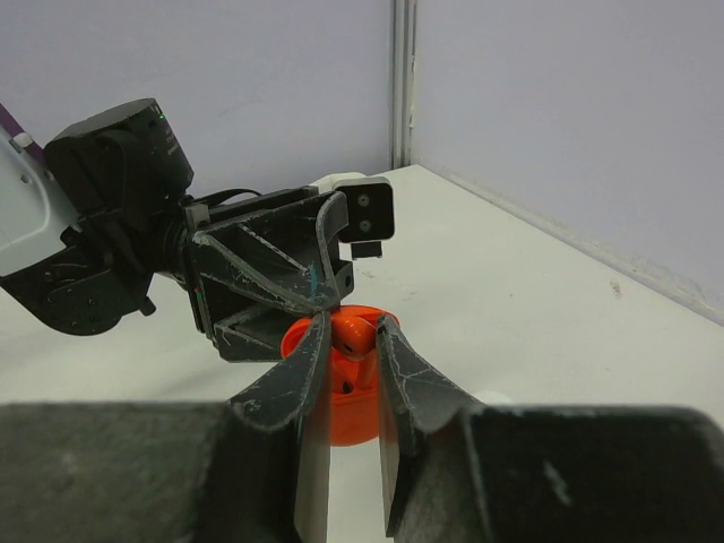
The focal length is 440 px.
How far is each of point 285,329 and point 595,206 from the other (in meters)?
0.496

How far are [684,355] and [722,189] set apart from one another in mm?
167

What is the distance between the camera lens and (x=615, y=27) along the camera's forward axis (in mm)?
465

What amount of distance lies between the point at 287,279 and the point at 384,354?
9.6cm

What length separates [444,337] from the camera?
0.459 m

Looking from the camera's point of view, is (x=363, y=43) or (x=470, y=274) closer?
(x=470, y=274)

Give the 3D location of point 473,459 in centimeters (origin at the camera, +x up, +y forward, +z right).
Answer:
(-1.5, 3.5, 0.9)

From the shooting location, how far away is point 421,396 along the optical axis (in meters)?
0.080

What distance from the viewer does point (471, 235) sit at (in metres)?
0.627

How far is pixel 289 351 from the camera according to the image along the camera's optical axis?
16.5 centimetres

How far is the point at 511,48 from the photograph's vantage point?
0.586 meters

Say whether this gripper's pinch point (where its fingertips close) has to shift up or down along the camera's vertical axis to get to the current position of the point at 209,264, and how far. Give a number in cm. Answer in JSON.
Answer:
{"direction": "up", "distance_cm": 2.1}

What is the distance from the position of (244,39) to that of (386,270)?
0.404m

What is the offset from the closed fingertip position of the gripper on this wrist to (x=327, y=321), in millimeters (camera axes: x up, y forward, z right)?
(2, -15, -9)

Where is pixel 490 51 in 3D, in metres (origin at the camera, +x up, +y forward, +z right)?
(0.312, 0.617, 0.181)

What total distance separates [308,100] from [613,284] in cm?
53.7

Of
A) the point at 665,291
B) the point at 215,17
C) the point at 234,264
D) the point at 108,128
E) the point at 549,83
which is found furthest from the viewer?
the point at 215,17

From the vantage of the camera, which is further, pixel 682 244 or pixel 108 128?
pixel 682 244

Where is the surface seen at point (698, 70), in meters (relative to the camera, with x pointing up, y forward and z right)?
(0.192, 0.415, 0.319)

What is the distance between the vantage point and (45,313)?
278mm

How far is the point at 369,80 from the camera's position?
77.0 centimetres

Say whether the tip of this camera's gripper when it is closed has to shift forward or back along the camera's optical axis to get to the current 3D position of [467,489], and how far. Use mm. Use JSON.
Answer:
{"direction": "back", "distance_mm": 113}

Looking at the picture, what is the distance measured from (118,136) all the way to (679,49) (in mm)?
497

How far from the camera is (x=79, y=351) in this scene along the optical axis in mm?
458

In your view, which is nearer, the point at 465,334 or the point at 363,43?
the point at 465,334

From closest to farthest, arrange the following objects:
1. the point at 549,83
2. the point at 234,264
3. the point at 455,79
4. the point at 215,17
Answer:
the point at 234,264 → the point at 549,83 → the point at 215,17 → the point at 455,79

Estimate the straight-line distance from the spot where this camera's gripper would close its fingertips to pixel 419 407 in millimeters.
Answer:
77
